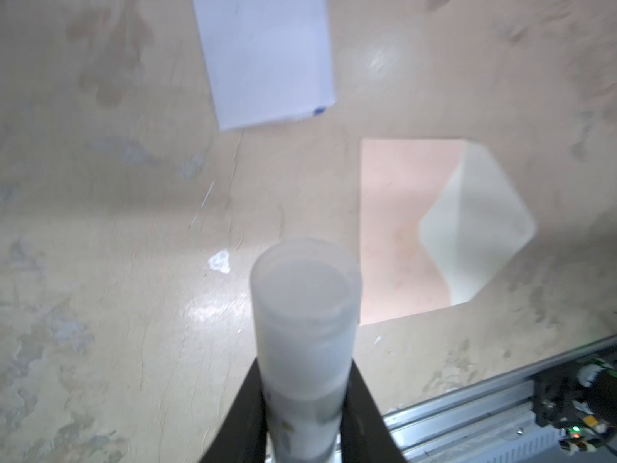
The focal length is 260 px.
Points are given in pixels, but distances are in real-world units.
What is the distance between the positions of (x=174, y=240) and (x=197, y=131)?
7.6 cm

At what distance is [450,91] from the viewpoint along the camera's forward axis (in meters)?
0.241

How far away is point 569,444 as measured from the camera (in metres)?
0.399

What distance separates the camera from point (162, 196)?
0.596 feet

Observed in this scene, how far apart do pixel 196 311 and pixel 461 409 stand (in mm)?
324

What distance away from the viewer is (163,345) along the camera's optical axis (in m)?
0.199

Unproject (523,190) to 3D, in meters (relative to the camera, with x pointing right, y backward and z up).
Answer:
(0.238, -0.290, 0.044)

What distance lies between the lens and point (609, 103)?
1.023 ft

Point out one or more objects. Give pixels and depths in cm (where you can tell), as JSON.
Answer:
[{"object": "envelope", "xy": [397, 224], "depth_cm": 24.5}, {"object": "white tube", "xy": [305, 288]}]

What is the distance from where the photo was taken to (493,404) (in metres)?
0.333

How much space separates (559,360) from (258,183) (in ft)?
1.492

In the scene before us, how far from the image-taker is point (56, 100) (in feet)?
0.510

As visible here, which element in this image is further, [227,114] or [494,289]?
[494,289]

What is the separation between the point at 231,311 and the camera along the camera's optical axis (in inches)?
8.29

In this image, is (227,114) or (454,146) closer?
(227,114)

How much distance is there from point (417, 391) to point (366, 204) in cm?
20.5

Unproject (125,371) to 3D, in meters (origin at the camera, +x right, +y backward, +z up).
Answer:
(-0.137, -0.194, -0.097)

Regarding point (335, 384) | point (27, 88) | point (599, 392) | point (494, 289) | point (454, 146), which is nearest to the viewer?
point (335, 384)
